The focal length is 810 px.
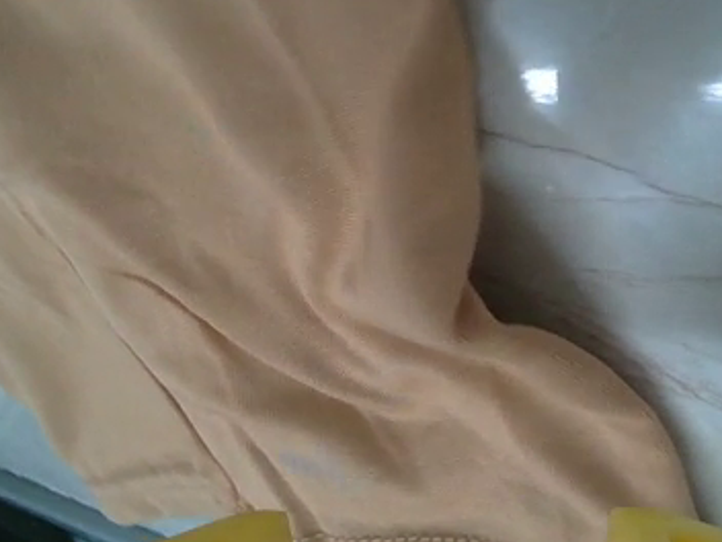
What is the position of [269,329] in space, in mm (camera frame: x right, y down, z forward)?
(-15, 10, 139)

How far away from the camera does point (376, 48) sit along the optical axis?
92 mm

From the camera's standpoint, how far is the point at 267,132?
0.359ft

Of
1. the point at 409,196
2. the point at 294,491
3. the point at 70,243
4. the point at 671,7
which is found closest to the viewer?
the point at 671,7

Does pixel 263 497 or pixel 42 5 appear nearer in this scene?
pixel 42 5

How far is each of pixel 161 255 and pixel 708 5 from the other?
3.80 inches

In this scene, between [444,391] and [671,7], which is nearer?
[671,7]

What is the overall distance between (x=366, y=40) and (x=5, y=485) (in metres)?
0.366

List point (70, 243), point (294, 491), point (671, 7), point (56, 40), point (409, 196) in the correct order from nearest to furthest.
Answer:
point (671, 7) < point (409, 196) < point (56, 40) < point (70, 243) < point (294, 491)

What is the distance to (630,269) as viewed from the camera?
9.8 centimetres

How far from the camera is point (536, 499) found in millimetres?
131

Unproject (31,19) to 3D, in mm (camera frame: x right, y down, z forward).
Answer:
(-48, -37, 121)

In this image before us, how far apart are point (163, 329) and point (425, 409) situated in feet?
0.167

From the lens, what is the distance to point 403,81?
9.2cm

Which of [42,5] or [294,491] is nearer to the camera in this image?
[42,5]

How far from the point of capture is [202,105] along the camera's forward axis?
113 millimetres

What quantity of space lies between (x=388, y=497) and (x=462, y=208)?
70mm

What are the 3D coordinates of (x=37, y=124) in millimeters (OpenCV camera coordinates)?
(-51, -23, 131)

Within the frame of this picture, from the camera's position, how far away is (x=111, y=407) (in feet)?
0.698

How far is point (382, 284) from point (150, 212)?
0.045m

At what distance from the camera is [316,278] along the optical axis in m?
0.123

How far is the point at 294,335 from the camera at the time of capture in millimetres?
137

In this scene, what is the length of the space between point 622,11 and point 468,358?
57 millimetres
